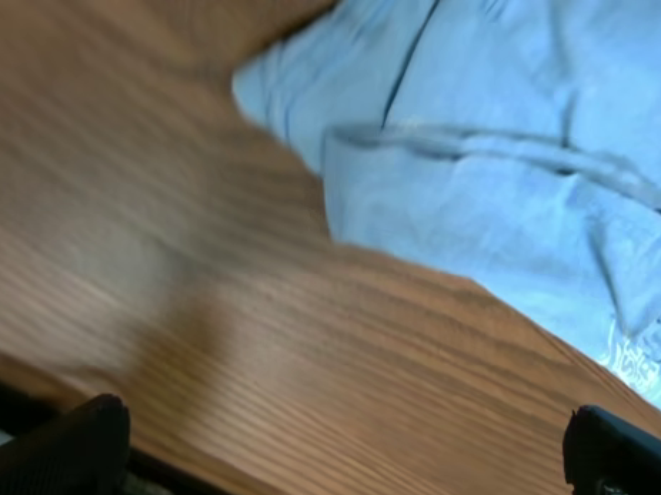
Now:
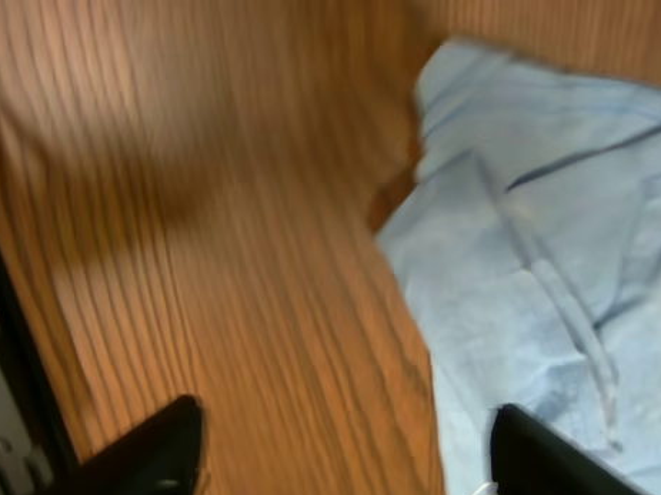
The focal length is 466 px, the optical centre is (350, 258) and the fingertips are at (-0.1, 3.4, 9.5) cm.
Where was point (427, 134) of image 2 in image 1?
[287, 142]
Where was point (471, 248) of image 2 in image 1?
[404, 183]
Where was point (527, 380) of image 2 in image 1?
[556, 227]
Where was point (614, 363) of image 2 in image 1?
[611, 154]
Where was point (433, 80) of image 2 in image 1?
[251, 105]
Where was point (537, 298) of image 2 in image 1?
[496, 167]
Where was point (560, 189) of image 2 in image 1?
[422, 82]
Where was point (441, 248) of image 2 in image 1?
[382, 204]
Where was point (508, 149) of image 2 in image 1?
[350, 99]
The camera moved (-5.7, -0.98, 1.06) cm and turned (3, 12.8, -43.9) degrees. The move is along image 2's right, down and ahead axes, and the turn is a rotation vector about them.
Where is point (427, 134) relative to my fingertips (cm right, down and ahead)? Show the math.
Match in image 1: (287, 142)
Lens distortion: small
Corrected for the turn = (287, 142) rotated by (-3, -12.8, 43.9) degrees = (282, 112)
Parallax in x = 282 - 427 = -145 px
Pixels from centre = 282 - 350 = -68 px
Depth = (focal length · move right - pixels from centre · move ahead) / parallax = (466 · (-5.7) - (-68) · 1.06) / (-145) = (-2656.2 - (-72.08)) / (-145) = -2584.12 / (-145) = 17.8 cm
Right of the camera = (x - centre x) · depth / focal length = (427 - 350) · 17.8 / 466 = 2.9 cm
Down from the camera = (y - centre y) · depth / focal length = (134 - 258) · 17.8 / 466 = -4.7 cm
From the fingertips = (right, down, depth) - fingertips = (2.9, -4.7, 17.8) - (-0.1, 3.4, 9.5) = (3.0, -8.1, 8.3) cm
If I closed now, would that point be between the fingertips? no
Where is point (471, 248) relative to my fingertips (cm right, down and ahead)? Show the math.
Match in image 1: (404, 183)
Lens distortion: small
Corrected for the turn = (404, 183) rotated by (-3, -12.8, 43.9) degrees = (337, 226)
Parallax in x = 337 - 471 = -134 px
Pixels from centre = 337 - 350 = -13 px
Depth = (focal length · move right - pixels from centre · move ahead) / parallax = (466 · (-5.7) - (-13) · 1.06) / (-134) = (-2656.2 - (-13.78)) / (-134) = -2642.42 / (-134) = 19.7 cm
Right of the camera = (x - centre x) · depth / focal length = (471 - 350) · 19.7 / 466 = 5.1 cm
Down from the camera = (y - centre y) · depth / focal length = (248 - 258) · 19.7 / 466 = -0.4 cm
From the fingertips = (right, down, depth) - fingertips = (5.1, -0.4, 19.7) - (-0.1, 3.4, 9.5) = (5.2, -3.8, 10.2) cm
If I closed now, would that point be between the fingertips? no
